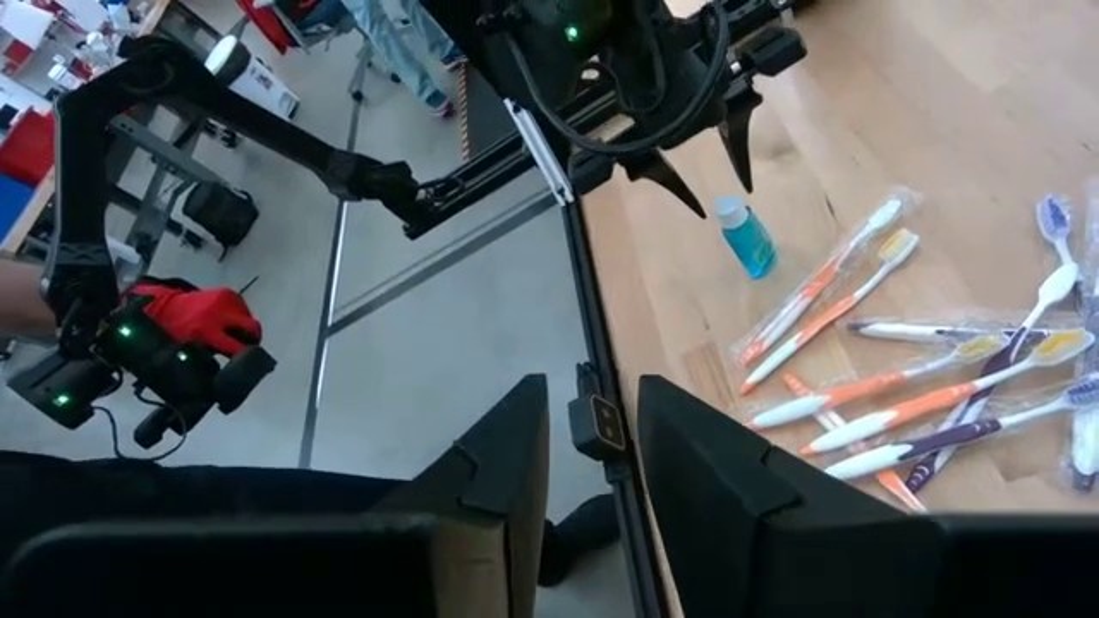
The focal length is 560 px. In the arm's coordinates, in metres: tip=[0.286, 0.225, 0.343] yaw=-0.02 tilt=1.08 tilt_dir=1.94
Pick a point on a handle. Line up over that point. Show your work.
Handle: pixel (964, 435)
Going straight down, the gripper lands at: (889, 593)
Gap right in the picture ≈ 0.071 m
Gap up in the picture ≈ 0.084 m
Picture right, in the arm's axes = (cos(yaw), sin(yaw)) = (cos(-0.02), sin(-0.02)) = (1.000, -0.020)
Picture up, in the arm's axes = (-sin(yaw), cos(yaw)) = (0.020, 1.000)
Move = gap right · picture right + gap up · picture up = 0.071 · (1.000, -0.020) + 0.084 · (0.020, 1.000) = (0.073, 0.083) m
New position = tip + move = (0.286, 0.225) + (0.073, 0.083) = (0.359, 0.308) m
Length of the move = √(0.073² + 0.083²) = 0.111 m
Already lined up (within 0.02 m)? 0.111 ≥ 0.02, so no
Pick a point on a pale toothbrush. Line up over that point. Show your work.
Pale toothbrush: pixel (979, 349)
Going straight down, the gripper lands at: (889, 593)
Gap right in the picture ≈ 0.098 m
Gap up in the picture ≈ 0.134 m
Picture right, in the arm's axes = (cos(yaw), sin(yaw)) = (cos(-0.02), sin(-0.02)) = (1.000, -0.020)
Picture up, in the arm's axes = (-sin(yaw), cos(yaw)) = (0.020, 1.000)
Move = gap right · picture right + gap up · picture up = 0.098 · (1.000, -0.020) + 0.134 · (0.020, 1.000) = (0.101, 0.132) m
New position = tip + move = (0.286, 0.225) + (0.101, 0.132) = (0.387, 0.357) m
Length of the move = √(0.101² + 0.132²) = 0.166 m
Already lined up (within 0.02 m)? 0.166 ≥ 0.02, so no
